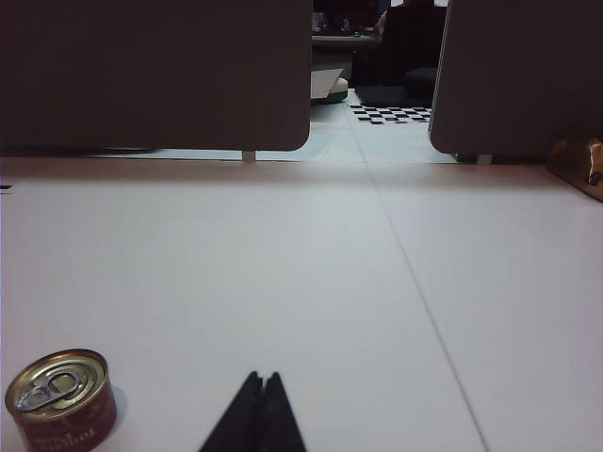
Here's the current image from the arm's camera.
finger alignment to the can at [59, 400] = Left: 13.3 centimetres, down: 13.1 centimetres
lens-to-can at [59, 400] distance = 24.4 centimetres
